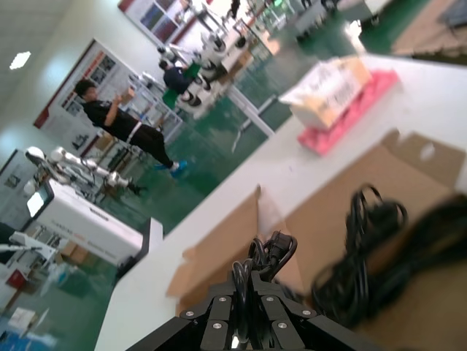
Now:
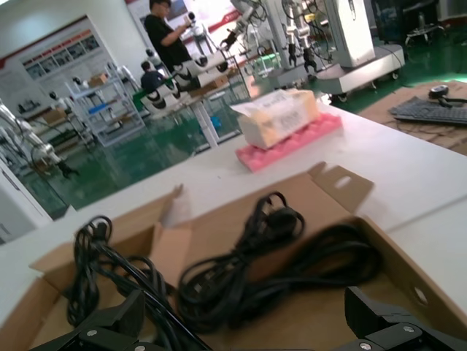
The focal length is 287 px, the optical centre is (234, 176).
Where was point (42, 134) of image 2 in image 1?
[101, 162]
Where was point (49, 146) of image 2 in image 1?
[115, 174]
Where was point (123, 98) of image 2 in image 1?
[154, 103]
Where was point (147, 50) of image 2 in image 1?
[159, 49]
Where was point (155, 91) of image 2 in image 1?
[187, 91]
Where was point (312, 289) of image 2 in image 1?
[432, 267]
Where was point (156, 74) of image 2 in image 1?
[175, 69]
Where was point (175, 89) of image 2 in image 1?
[204, 83]
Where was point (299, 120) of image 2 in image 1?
[352, 89]
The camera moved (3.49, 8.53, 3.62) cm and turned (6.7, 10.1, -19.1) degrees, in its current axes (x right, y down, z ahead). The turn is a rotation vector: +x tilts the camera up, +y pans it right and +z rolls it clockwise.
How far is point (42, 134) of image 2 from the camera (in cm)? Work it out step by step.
Match in image 1: (101, 162)
Lens distortion: small
Corrected for the turn = (101, 162) rotated by (-6.7, -10.1, 19.1) degrees = (44, 140)
Shift in y = 140 - 134 = 6 px, too small to triangulate
Depth by eye ≈ 626.0 cm
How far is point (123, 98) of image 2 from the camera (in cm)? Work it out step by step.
Match in image 1: (154, 103)
Lens distortion: small
Corrected for the turn = (154, 103) rotated by (-6.7, -10.1, 19.1) degrees = (125, 103)
Shift in y = 103 - 98 = 5 px, too small to triangulate
Depth by eye ≈ 601.8 cm
